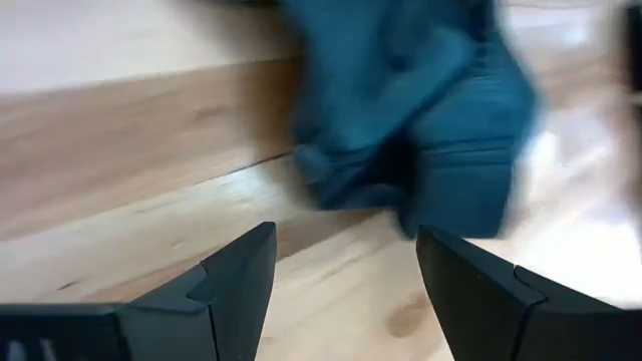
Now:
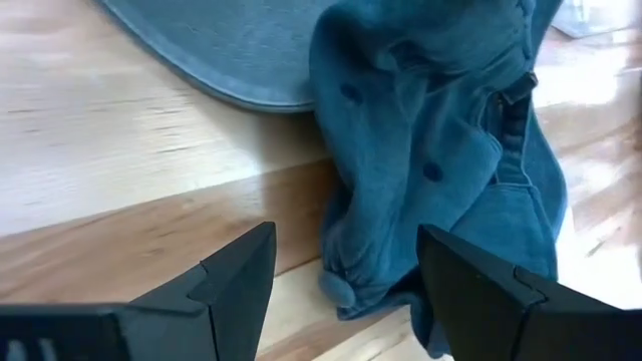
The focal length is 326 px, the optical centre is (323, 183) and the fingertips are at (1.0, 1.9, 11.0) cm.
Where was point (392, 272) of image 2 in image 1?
[363, 136]
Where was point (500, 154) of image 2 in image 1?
[468, 44]
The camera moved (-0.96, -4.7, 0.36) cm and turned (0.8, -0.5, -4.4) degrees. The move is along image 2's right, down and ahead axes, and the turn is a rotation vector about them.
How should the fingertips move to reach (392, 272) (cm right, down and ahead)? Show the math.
Same point in image 1: (363, 136)
Lens distortion: small
Without the rotation = (363, 136) rotated by (-0.8, 0.5, 4.4) degrees = (369, 144)
Parallax in y = 144 - 272 = -128 px
Pixels from centre = 144 - 183 = -39 px
Depth = (focal length * move down - pixels from centre * move ahead) / parallax = (326 * (-4.7) - (-39) * 0.36) / (-128) = (-1532.2 - (-14.04)) / (-128) = -1518.16 / (-128) = 11.9 cm
Right of the camera = (x - centre x) * depth / focal length = (392 - 323) * 11.9 / 326 = 2.5 cm
Down from the camera = (y - centre y) * depth / focal length = (272 - 183) * 11.9 / 326 = 3.2 cm
Offset = (right, down, depth) - fingertips = (2.5, 3.2, 11.9) - (1.0, 1.9, 11.0) = (1.5, 1.3, 0.9) cm
Between the fingers? maybe
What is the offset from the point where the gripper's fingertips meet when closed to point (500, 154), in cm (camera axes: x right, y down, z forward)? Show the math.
Same point in image 1: (468, 44)
Lens distortion: small
Without the rotation = (468, 44) rotated by (-0.8, 0.5, 4.4) degrees = (481, 60)
Parallax in y = 60 - 154 = -94 px
Pixels from centre = 60 - 183 = -123 px
Depth = (focal length * move down - pixels from centre * move ahead) / parallax = (326 * (-4.7) - (-123) * 0.36) / (-94) = (-1532.2 - (-44.28)) / (-94) = -1487.92 / (-94) = 15.8 cm
Right of the camera = (x - centre x) * depth / focal length = (500 - 323) * 15.8 / 326 = 8.6 cm
Down from the camera = (y - centre y) * depth / focal length = (154 - 183) * 15.8 / 326 = -1.4 cm
Offset = (right, down, depth) - fingertips = (8.6, -1.4, 15.8) - (1.0, 1.9, 11.0) = (7.6, -3.3, 4.8) cm
Between the fingers? no
